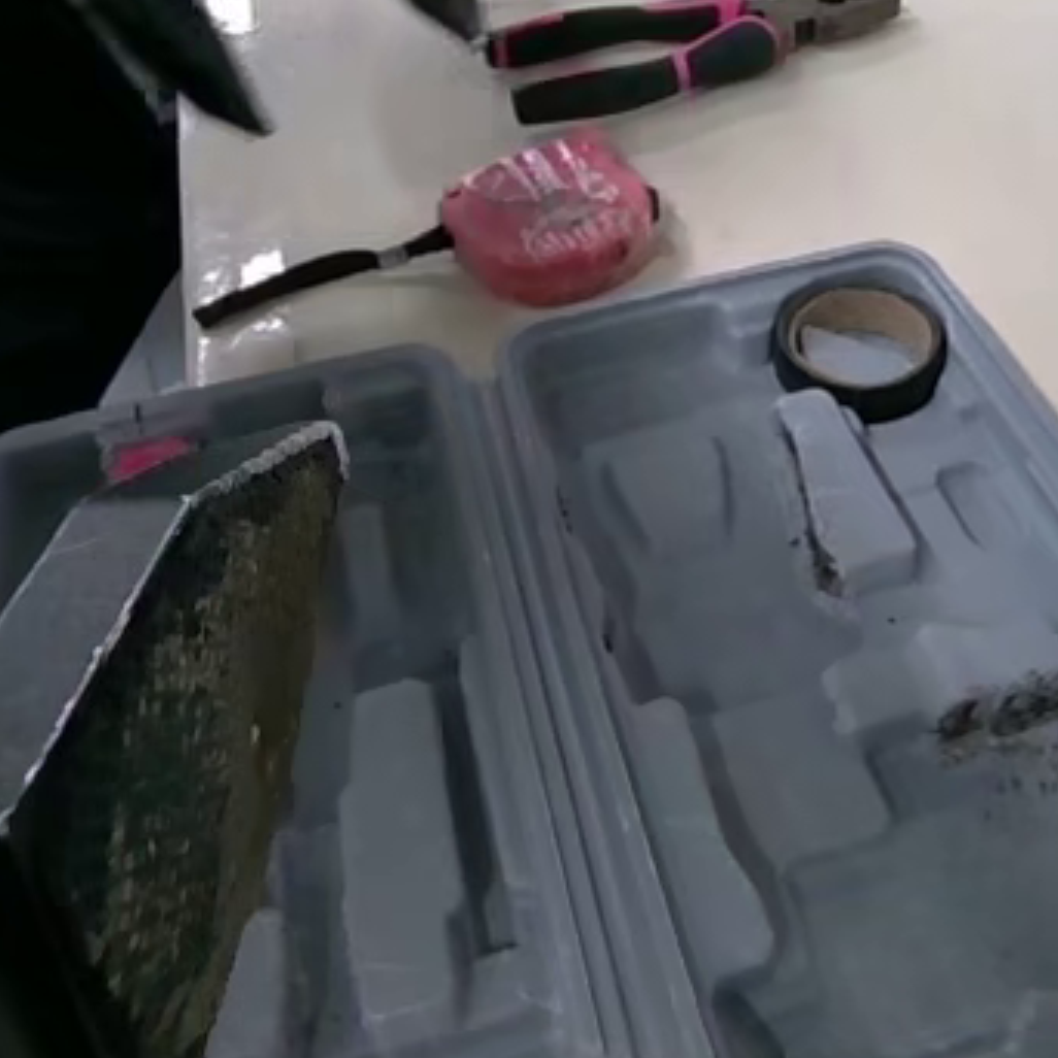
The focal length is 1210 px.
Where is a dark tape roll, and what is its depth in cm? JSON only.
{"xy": [830, 307], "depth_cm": 31.6}
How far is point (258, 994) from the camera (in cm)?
19.0
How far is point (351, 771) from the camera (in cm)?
22.1
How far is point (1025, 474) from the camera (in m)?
0.269
